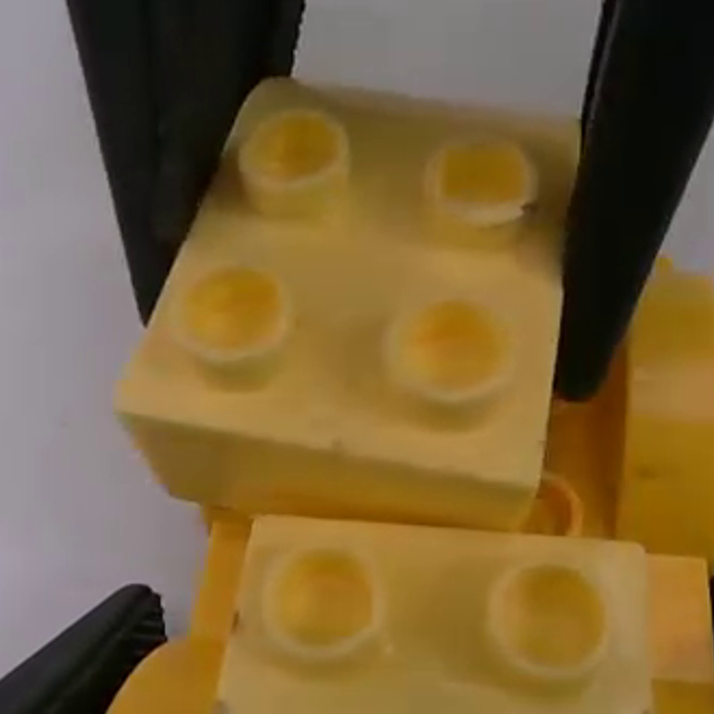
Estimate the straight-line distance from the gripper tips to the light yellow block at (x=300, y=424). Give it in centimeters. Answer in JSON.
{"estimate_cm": 4.2}
